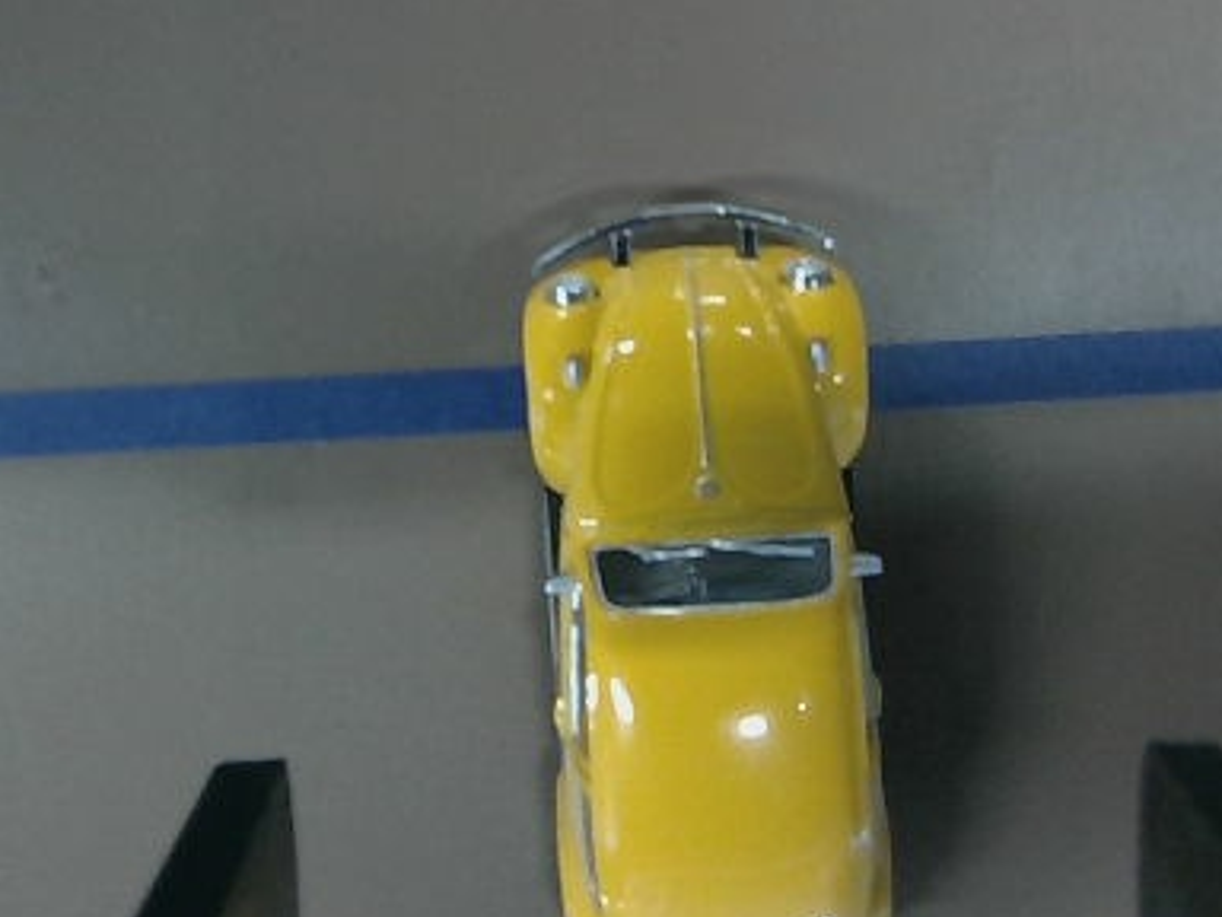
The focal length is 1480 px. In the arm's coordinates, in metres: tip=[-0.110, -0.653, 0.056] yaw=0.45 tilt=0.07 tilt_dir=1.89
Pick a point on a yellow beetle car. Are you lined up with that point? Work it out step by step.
Yellow beetle car: at (711, 686)
Going straight down, the gripper lands at: (688, 718)
Error right in the image ≈ 0.003 m
Error up in the image ≈ 0.003 m
Image right, in the arm's axes = (cos(yaw), sin(yaw)) = (cos(0.45), sin(0.45)) = (0.900, 0.435)
Image up, in the arm's axes = (-sin(yaw), cos(yaw)) = (-0.435, 0.900)
Move = error right × image right + error up × image up = 0.003 × (0.900, 0.435) + 0.003 × (-0.435, 0.900) = (0.001, 0.004) m
Goal = tip + move = (-0.110, -0.653) + (0.001, 0.004) = (-0.109, -0.649) m
Distance to move = √(0.001² + 0.004²) = 0.004 m
Lined up (within 0.02 m)? 0.004 < 0.02, so yes
